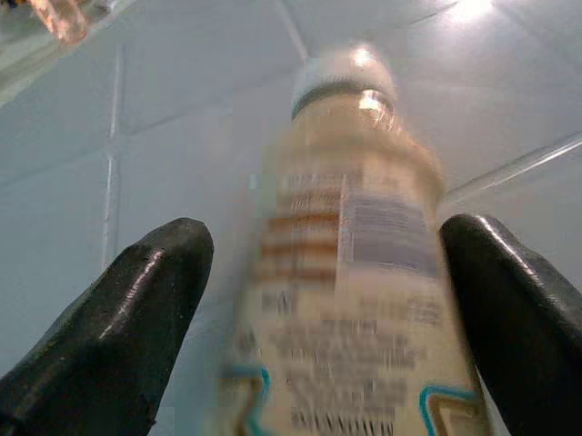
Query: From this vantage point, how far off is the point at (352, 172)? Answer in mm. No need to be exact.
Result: approximately 88 millimetres
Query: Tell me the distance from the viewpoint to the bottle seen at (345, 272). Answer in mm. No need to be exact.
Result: approximately 70 millimetres
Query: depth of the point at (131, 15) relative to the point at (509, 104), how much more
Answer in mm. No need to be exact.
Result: approximately 104 millimetres
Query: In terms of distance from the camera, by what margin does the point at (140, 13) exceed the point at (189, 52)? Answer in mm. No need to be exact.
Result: approximately 39 millimetres
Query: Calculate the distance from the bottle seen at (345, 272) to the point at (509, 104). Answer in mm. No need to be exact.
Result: approximately 144 millimetres
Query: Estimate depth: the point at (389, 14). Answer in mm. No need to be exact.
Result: approximately 224 millimetres
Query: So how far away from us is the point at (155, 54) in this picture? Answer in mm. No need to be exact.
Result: approximately 235 millimetres
